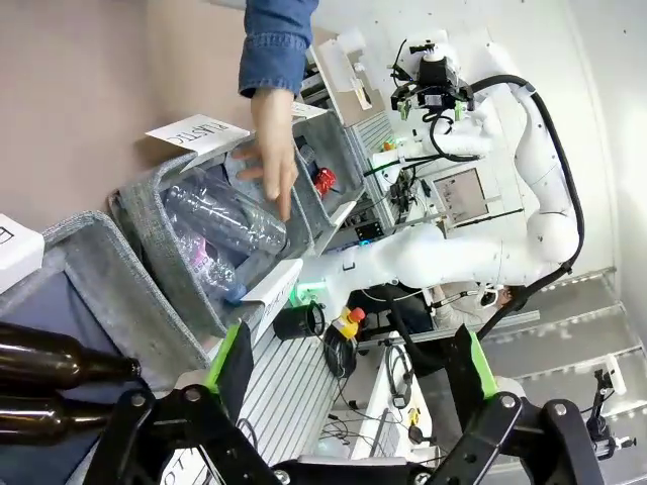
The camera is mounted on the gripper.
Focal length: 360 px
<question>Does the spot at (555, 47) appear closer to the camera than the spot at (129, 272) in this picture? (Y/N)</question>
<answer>N.</answer>
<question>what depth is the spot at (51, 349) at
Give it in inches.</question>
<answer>10.1</answer>
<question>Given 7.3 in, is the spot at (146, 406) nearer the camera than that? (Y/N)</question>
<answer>Y.</answer>
